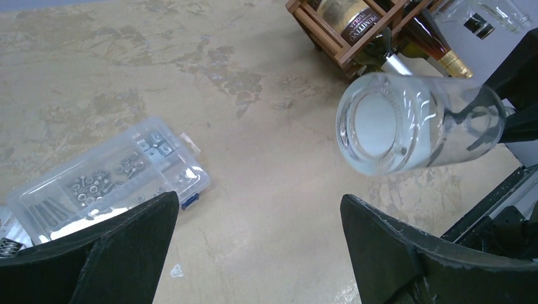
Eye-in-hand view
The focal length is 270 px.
Relative to my gripper, is the wine rack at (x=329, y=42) on the left or the right? Tell me briefly.
Answer:
Right, I think.
Along the approach direction, how far is the wine bottle at (x=348, y=15) past the fingertips, in meters? Tell me briefly.
Answer:
The wine bottle at (x=348, y=15): 0.36 meters.
Should the end effector go left or right so it's aligned with the wine bottle at (x=348, y=15)? Tell me briefly.
Answer:
Right, as far as I can tell.
Along the approach axis only, how far from the fingertips to the wine rack, in meters? Tell me briefly.
Answer:
About 0.31 meters along the axis.
